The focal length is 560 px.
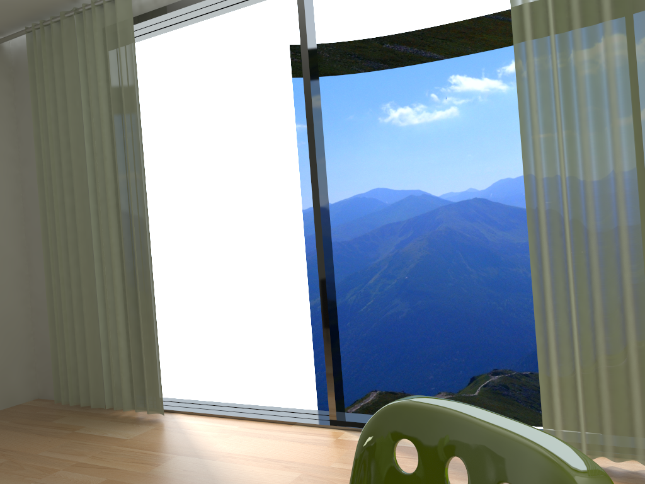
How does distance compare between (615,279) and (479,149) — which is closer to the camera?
(615,279)

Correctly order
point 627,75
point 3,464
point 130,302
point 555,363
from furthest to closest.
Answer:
1. point 130,302
2. point 3,464
3. point 555,363
4. point 627,75

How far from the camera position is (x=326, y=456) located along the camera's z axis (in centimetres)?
257

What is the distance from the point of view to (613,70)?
216 cm

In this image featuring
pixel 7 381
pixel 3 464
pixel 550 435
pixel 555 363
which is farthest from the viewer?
pixel 7 381

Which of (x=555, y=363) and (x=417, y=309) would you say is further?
(x=417, y=309)

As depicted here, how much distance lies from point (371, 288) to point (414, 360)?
4.44 feet

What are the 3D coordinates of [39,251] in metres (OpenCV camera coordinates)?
(-2.04, 0.07, 4.03)

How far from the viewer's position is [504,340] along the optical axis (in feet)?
28.0

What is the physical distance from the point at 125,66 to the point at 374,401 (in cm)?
716

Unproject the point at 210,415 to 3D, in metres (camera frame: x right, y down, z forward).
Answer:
(-0.67, 1.03, 3.33)

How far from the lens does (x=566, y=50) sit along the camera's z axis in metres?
2.26

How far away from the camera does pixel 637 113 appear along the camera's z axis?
2.14 meters

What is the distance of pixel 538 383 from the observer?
8352 mm

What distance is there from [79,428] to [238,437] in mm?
1067

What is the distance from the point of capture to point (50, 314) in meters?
3.81

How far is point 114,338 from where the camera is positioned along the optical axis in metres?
3.53

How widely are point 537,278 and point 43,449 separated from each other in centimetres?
265

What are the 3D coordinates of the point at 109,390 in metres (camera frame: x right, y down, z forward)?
(-1.36, 0.95, 3.58)

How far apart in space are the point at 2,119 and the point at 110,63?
1.17 m

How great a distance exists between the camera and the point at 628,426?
222cm

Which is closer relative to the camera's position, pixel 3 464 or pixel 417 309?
pixel 3 464

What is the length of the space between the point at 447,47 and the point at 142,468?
310 inches
